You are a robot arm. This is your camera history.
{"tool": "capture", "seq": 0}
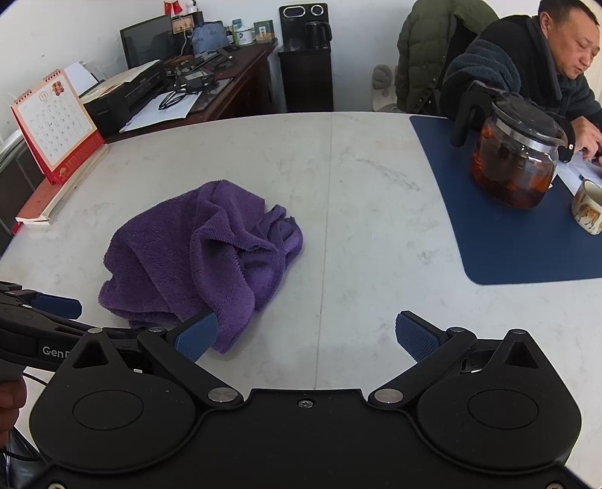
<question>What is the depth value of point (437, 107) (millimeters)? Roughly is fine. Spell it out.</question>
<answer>nine hundred seventy-four millimetres</answer>
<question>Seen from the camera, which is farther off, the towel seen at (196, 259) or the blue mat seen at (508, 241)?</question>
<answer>the blue mat</answer>
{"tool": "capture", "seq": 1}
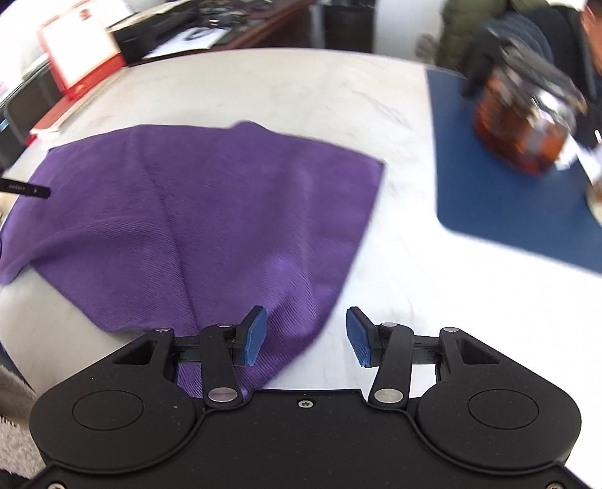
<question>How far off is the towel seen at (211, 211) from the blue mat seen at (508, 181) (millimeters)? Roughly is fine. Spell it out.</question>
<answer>three hundred twenty millimetres</answer>
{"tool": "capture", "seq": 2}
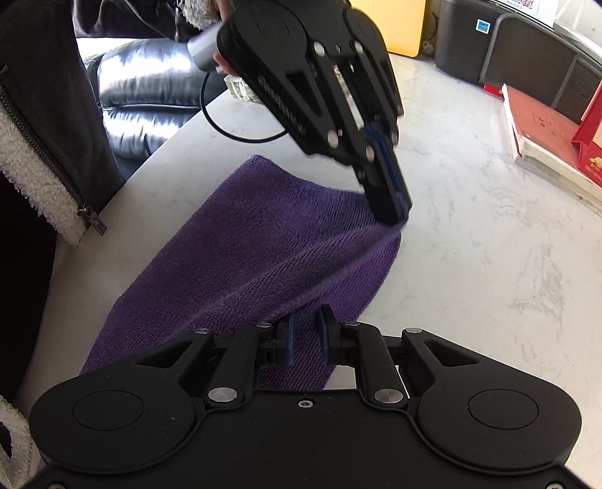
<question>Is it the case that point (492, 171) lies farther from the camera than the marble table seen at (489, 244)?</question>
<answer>yes</answer>
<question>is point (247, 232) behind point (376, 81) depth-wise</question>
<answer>yes</answer>
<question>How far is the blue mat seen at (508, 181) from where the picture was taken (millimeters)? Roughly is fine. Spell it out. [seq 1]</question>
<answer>two hundred fifty-two millimetres</answer>
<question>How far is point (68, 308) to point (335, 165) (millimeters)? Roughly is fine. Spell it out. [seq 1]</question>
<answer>three hundred eleven millimetres</answer>
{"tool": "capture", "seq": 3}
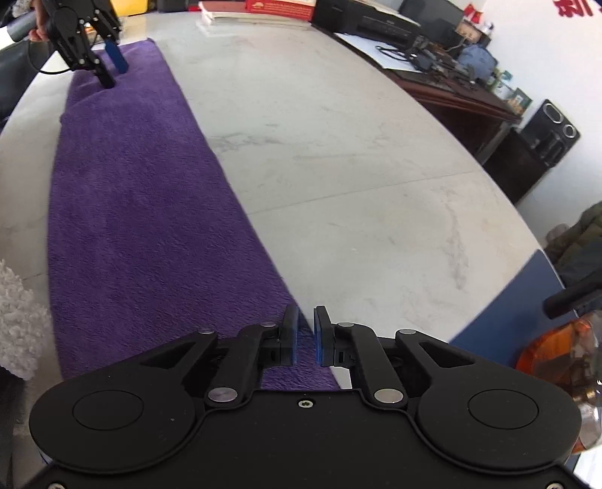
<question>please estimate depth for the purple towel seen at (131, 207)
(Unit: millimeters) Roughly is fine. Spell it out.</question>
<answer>one hundred seventy-one millimetres</answer>
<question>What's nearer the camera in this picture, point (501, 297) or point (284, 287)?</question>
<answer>point (284, 287)</answer>
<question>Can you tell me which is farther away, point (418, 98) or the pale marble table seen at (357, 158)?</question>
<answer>point (418, 98)</answer>
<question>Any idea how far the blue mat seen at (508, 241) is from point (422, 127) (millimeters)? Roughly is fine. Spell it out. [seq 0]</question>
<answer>two hundred eighty-one millimetres</answer>
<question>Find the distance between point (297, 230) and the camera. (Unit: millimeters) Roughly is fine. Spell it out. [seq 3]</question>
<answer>two hundred seven millimetres</answer>
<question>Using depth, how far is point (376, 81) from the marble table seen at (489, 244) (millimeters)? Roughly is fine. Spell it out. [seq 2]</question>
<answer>one hundred fifty-two millimetres</answer>
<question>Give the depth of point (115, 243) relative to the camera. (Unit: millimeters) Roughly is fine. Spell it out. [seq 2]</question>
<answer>two hundred five millimetres</answer>
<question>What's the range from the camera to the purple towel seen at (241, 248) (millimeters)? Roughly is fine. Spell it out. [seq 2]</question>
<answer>one hundred ninety-four millimetres</answer>
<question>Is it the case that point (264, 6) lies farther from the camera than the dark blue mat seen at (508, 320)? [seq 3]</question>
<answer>yes</answer>
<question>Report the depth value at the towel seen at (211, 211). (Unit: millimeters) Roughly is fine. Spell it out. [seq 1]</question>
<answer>two hundred forty-six millimetres</answer>
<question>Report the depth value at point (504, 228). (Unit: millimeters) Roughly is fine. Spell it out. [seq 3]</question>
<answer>three hundred three millimetres</answer>
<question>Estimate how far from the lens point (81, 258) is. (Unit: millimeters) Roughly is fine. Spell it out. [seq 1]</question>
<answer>two hundred twenty-eight millimetres</answer>
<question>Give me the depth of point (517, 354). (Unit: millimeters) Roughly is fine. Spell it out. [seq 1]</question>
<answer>one hundred sixty-two millimetres</answer>
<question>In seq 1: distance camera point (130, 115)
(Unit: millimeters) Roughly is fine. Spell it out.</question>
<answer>three hundred eighty-seven millimetres</answer>
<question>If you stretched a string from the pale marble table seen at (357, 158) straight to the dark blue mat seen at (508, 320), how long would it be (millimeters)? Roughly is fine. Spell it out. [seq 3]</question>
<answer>two hundred thirty millimetres</answer>
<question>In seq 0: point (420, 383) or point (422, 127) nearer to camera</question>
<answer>point (420, 383)</answer>
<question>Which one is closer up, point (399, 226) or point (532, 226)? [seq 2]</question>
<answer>point (399, 226)</answer>
